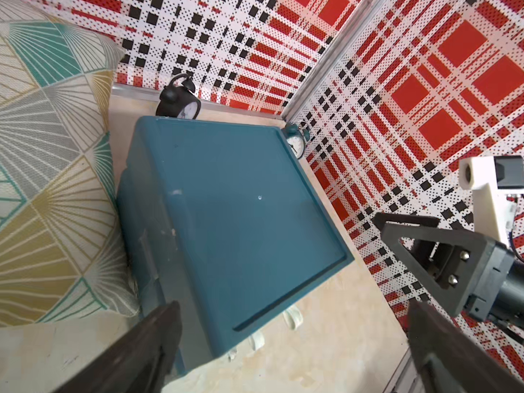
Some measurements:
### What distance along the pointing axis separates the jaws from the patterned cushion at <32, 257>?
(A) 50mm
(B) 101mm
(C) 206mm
B

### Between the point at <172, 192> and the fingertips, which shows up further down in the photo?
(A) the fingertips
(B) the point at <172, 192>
A

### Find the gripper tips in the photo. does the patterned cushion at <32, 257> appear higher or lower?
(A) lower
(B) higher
B

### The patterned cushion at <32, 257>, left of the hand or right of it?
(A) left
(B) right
A

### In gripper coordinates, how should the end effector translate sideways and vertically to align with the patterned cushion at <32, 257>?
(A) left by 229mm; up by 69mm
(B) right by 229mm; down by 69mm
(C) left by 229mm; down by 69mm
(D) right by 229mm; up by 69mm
C

